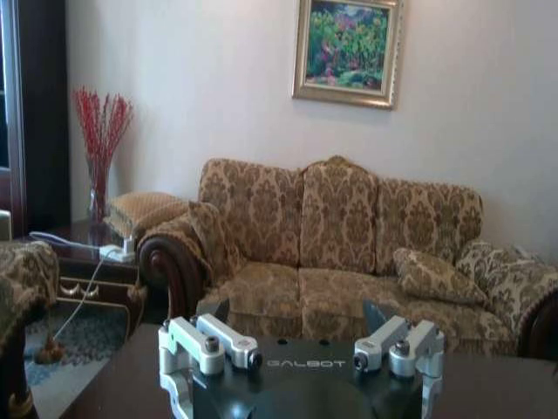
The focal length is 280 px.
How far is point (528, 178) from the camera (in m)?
2.224
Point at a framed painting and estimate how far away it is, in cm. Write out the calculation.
Position in the image: (347, 50)
Edges: (296, 48), (399, 54)
Apparent size = sqrt((399 - 296)**2 + (54 - 48)**2) = 103 px
True size ~ 79.0 cm
Distance from the camera = focal length * true size / apparent size = 280 * 79.0 / 103 = 214.8 cm
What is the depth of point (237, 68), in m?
2.193
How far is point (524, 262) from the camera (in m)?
1.544
